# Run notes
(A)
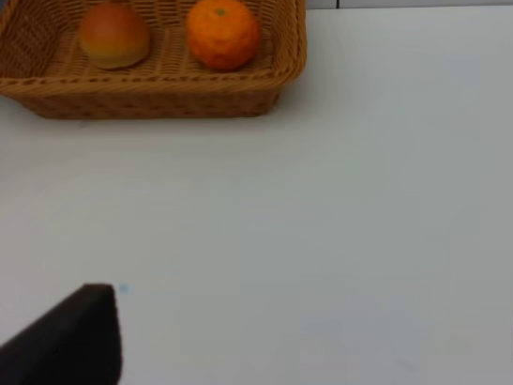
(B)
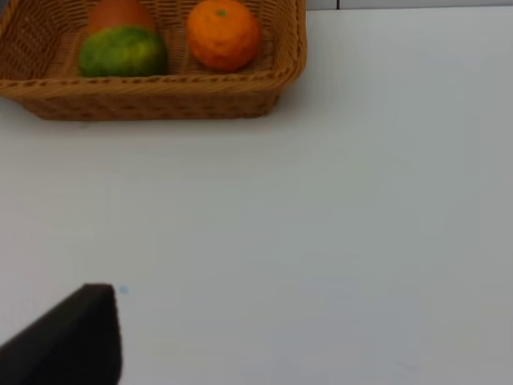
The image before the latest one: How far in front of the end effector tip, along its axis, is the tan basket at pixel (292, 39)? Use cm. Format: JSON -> {"value_cm": 43}
